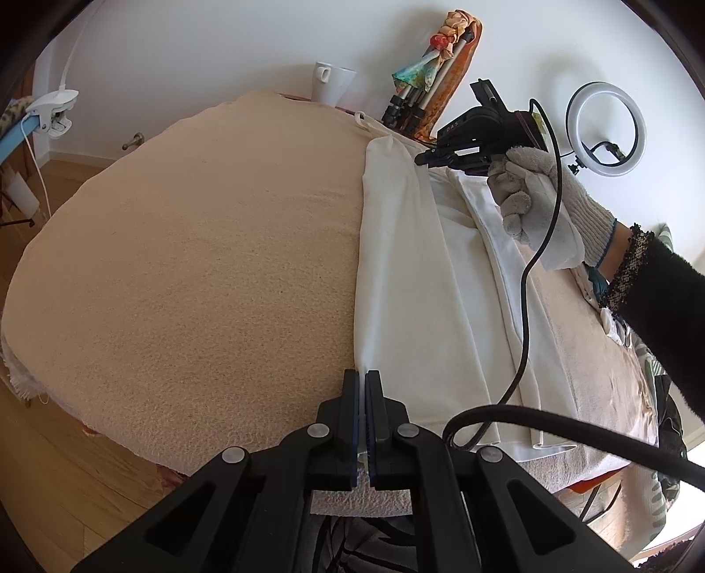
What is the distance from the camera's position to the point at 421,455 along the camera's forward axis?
66mm

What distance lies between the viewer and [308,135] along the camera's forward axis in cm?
29.3

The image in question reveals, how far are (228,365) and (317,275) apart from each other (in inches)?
3.01

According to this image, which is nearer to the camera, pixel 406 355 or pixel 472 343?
pixel 406 355

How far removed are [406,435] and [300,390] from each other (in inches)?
2.35

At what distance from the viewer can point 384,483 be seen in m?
0.064

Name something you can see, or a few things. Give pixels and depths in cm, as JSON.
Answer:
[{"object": "beige fleecy blanket", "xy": [198, 264], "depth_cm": 13.6}]

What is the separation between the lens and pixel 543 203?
193 mm

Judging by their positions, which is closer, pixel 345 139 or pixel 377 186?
pixel 377 186

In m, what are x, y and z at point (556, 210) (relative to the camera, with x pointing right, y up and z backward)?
(0.177, 0.083, -0.179)

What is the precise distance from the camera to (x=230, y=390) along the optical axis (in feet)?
0.348

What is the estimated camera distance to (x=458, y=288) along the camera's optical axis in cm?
21.2

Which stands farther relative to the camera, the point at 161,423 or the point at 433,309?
the point at 433,309

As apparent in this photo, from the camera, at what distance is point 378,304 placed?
0.163m

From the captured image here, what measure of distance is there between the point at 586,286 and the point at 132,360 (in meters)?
0.600

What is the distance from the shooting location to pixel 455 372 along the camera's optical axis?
0.158m

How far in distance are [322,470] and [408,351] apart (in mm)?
103

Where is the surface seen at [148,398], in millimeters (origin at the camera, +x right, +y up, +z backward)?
(-90, -41, -87)
